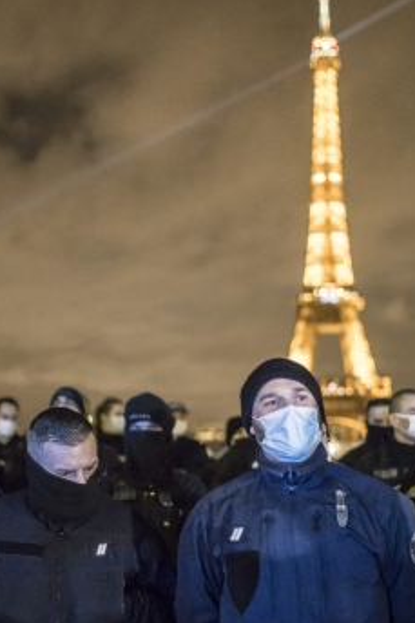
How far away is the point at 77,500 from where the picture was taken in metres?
3.33

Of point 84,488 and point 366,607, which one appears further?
point 84,488

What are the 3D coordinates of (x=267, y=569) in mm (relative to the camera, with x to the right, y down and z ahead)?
(218, 941, 2829)

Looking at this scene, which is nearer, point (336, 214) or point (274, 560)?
point (274, 560)

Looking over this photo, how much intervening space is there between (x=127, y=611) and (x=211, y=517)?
593mm

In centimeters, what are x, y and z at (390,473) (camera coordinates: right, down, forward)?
(144, 128, 619)

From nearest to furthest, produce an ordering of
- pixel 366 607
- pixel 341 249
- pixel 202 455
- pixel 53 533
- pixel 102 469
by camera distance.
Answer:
pixel 366 607 → pixel 53 533 → pixel 102 469 → pixel 202 455 → pixel 341 249

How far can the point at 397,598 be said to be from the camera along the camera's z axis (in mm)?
2913

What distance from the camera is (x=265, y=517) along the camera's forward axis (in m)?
2.93

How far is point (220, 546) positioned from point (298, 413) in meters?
0.60

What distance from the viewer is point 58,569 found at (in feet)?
10.5

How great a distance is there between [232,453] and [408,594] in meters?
3.73

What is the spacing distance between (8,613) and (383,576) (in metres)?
1.50

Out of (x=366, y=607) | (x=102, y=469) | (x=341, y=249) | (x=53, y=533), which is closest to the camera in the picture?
(x=366, y=607)

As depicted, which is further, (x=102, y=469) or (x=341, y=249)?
(x=341, y=249)

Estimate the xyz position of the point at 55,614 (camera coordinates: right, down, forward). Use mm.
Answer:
(-619, 1232, 3137)

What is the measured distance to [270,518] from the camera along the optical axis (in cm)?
291

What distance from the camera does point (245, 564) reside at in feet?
9.41

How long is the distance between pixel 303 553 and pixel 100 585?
937mm

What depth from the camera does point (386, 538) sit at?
291 cm

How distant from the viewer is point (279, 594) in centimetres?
278

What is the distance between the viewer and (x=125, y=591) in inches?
131

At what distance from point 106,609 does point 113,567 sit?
6.8 inches
